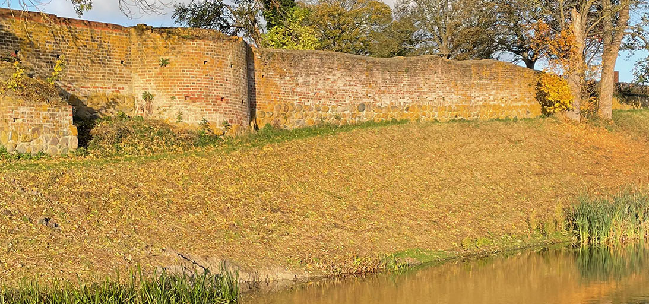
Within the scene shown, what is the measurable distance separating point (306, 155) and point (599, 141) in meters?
11.6

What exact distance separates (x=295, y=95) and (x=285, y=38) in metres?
6.19

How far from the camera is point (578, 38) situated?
29.4 meters

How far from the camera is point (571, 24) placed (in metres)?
30.2

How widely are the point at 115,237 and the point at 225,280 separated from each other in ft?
7.04

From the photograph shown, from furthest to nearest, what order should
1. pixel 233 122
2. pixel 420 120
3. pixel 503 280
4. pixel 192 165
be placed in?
pixel 420 120, pixel 233 122, pixel 192 165, pixel 503 280

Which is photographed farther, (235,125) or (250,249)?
(235,125)

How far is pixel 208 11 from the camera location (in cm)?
3144

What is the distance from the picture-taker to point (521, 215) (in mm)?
19571

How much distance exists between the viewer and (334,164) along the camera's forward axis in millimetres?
20453

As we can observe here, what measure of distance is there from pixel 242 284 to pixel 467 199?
7920 millimetres

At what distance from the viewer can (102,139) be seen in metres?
18.9

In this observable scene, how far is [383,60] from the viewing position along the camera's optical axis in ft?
87.0

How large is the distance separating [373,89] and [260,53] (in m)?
4.07

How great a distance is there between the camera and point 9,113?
56.1 ft

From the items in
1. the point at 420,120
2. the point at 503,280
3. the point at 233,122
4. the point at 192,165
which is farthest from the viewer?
the point at 420,120

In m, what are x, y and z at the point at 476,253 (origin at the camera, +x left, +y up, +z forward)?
(-3.08, -2.06, 16.91)

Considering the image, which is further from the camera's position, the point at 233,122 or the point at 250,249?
the point at 233,122

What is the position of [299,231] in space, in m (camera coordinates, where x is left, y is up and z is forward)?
(0.47, -1.51, 16.02)

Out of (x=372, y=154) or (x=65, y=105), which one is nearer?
(x=65, y=105)

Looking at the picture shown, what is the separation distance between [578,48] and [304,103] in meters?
10.7

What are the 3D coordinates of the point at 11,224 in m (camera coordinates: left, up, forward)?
(4.83, -1.12, 13.33)

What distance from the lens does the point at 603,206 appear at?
18502mm
